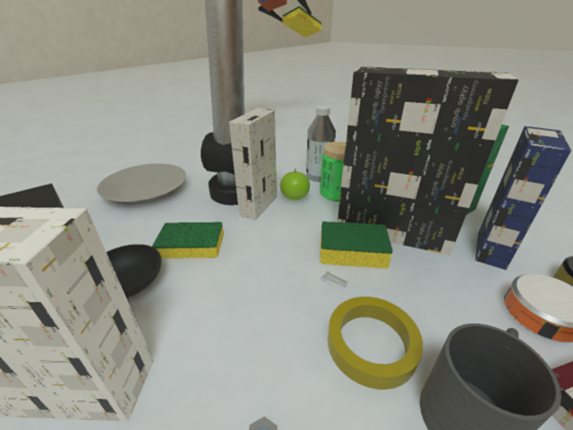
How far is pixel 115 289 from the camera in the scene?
263mm

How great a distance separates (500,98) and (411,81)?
0.103 metres

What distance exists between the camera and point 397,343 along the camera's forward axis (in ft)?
1.163

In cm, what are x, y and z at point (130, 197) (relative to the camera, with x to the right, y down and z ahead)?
(-33.3, -3.7, 63.8)

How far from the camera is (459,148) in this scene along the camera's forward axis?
397 millimetres

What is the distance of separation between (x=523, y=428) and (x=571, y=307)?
223 mm

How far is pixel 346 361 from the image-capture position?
312 mm

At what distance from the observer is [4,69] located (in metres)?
1.767

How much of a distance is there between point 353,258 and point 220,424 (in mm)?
270

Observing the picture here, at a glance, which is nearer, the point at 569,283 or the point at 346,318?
the point at 346,318

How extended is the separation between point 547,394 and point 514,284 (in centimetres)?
18.7

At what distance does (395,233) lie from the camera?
0.499m

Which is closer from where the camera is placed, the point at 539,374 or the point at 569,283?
the point at 539,374

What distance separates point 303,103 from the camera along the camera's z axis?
1339 mm

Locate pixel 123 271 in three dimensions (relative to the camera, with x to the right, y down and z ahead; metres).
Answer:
(-0.246, 0.086, 0.451)

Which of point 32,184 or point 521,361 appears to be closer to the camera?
point 521,361

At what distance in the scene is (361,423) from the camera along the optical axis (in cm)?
28.5
